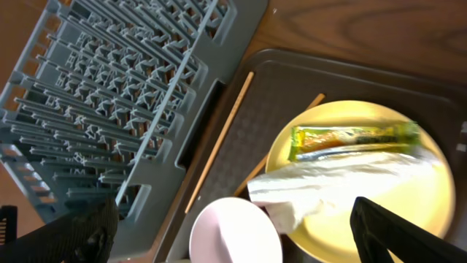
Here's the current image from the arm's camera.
**Question:** If a right-to-left scan line sweeps across the photo, does it pass the gripper before or after the wrapper at (353, 139)?
A. after
B. before
**Answer:** A

**Question:** Suppose a camera move to centre the napkin at (329, 182) is too small. Which side of centre will the napkin at (329, 182) still be on, left or right?
A. left
B. right
**Answer:** B

